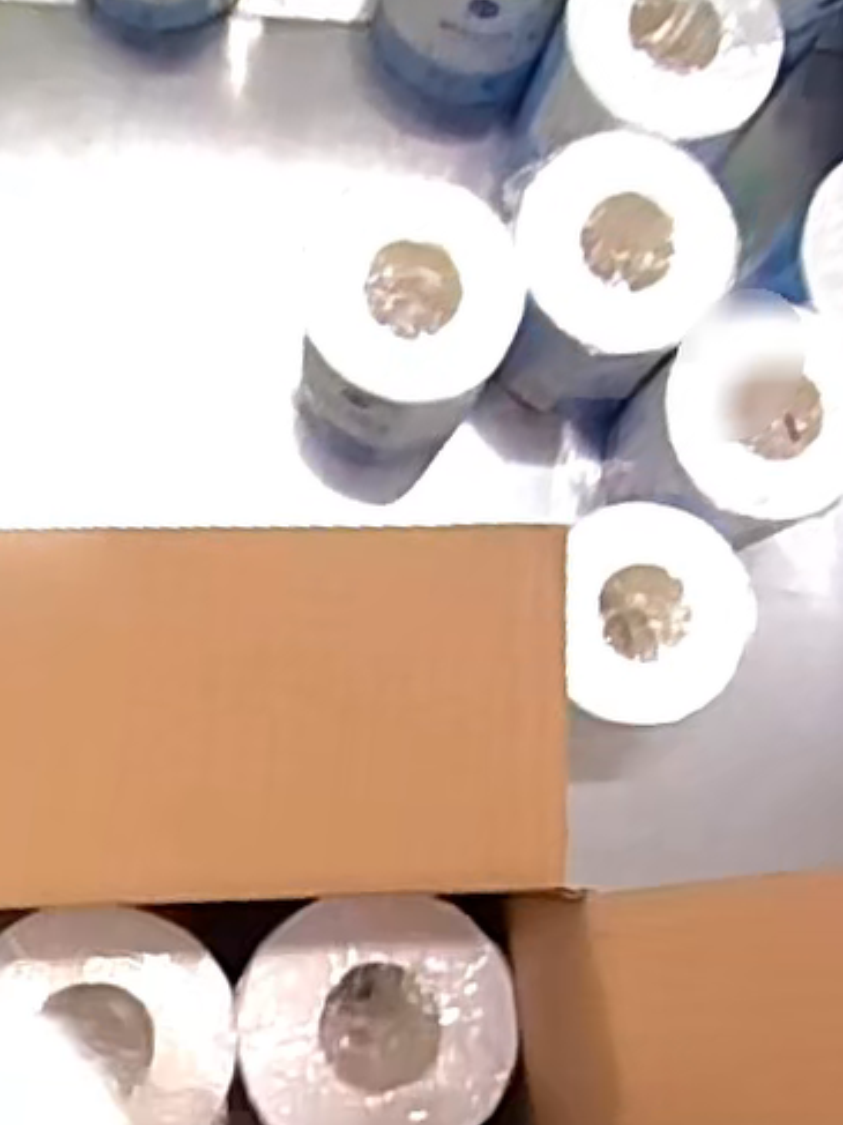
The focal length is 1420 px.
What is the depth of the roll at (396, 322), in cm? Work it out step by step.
Endpoints: (392, 178), (392, 502)
Physical span ≈ 15.7 cm
Span in pixels = 502 − 178 = 324 px
Distance = focal length × physical span / span in pixels = 1420 × 15.7 / 324 = 68.8 cm
